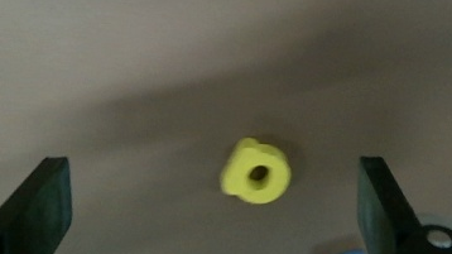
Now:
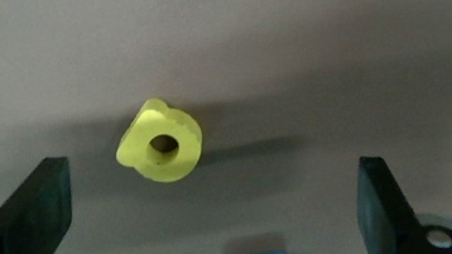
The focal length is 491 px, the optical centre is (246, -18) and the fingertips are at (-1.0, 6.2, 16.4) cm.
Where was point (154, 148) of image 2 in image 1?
[251, 178]
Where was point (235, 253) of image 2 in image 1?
out of view
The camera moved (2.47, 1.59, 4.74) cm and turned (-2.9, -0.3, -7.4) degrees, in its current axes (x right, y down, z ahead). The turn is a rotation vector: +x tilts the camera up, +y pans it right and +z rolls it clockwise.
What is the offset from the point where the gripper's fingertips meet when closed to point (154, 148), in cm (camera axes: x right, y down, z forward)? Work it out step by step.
Match in image 1: (251, 178)
Lens distortion: small
Without the rotation = (251, 178) rotated by (2.9, 0.3, 7.4) degrees = (230, 149)
Disparity in x = 230 - 154 = 76 px
Pixels from centre = 230 - 246 = -16 px
Depth = (focal length * move right - pixels from centre * move ahead) / disparity = (491 * 2.47 - (-16) * 4.74) / 76 = (1212.77 - (-75.84)) / 76 = 1288.61 / 76 = 17.0 cm
Right of the camera = (x - centre x) * depth / focal length = (154 - 246) * 17.0 / 491 = -3.2 cm
Down from the camera = (y - centre y) * depth / focal length = (148 - (-18)) * 17.0 / 491 = 5.7 cm
From the fingertips = (right, down, depth) - fingertips = (-3.2, 5.7, 17.0) - (-1.0, 6.2, 16.4) = (-2.2, -0.5, 0.6) cm
Is that point where the fingertips would close? maybe
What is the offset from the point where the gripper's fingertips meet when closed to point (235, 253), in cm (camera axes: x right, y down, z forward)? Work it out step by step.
Match in image 1: out of view, so can't triangulate
Depth by eye ≈ 18.3 cm
Right of the camera = (x - centre x) * depth / focal length = (235 - 246) * 18.3 / 491 = -0.4 cm
Down from the camera = (y - centre y) * depth / focal length = (253 - (-18)) * 18.3 / 491 = 10.1 cm
From the fingertips = (right, down, depth) - fingertips = (-0.4, 10.1, 18.3) - (-1.0, 6.2, 16.4) = (0.6, 3.9, 1.9) cm
Is that point where the fingertips would close? no
